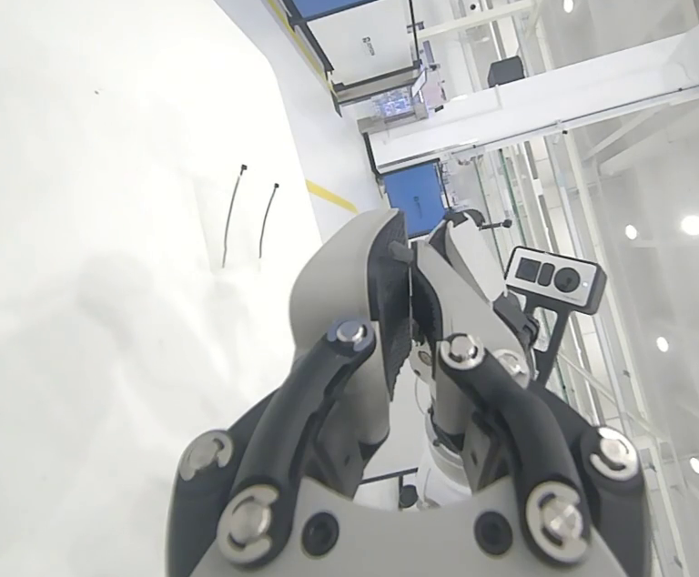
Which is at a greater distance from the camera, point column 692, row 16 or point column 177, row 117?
The more distant is point column 692, row 16.
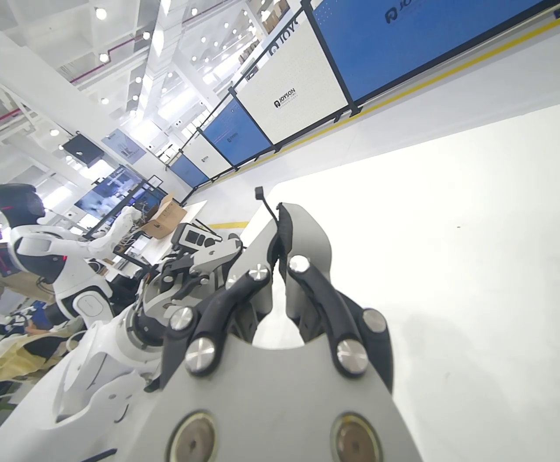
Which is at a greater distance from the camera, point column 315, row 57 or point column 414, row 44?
The more distant is point column 315, row 57.
